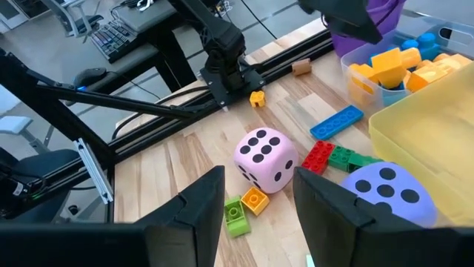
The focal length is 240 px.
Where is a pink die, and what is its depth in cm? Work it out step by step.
Location: (265, 154)
Endpoints: (244, 136), (289, 181)
Apparent span = √((289 - 244)² + (181 - 136)²) = 64 px
Real span ≈ 10.4 cm
Distance = focal length · real span / apparent span = 240 · 10.4 / 64 = 39.0 cm
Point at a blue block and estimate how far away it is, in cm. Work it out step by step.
Location: (349, 115)
Endpoints: (314, 137), (358, 110)
Apparent span = √((358 - 314)² + (137 - 110)²) = 52 px
Real span ≈ 9.9 cm
Distance = focal length · real span / apparent span = 240 · 9.9 / 52 = 45.7 cm
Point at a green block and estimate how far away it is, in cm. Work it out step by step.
Location: (238, 225)
Endpoints: (229, 199), (241, 234)
Apparent span = √((241 - 229)² + (234 - 199)²) = 37 px
Real span ≈ 5.6 cm
Distance = focal length · real span / apparent span = 240 · 5.6 / 37 = 36.3 cm
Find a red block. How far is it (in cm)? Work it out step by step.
Location: (315, 163)
Endpoints: (310, 151), (328, 160)
Apparent span = √((328 - 310)² + (160 - 151)²) = 20 px
Real span ≈ 3.2 cm
Distance = focal length · real span / apparent span = 240 · 3.2 / 20 = 38.4 cm
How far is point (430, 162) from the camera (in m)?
0.356
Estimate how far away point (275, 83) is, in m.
0.599
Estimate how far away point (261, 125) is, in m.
0.519
